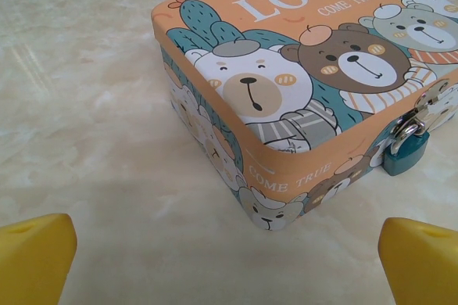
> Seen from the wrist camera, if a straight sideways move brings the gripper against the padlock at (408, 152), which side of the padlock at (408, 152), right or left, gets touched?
left
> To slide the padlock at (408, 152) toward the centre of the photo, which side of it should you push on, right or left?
right
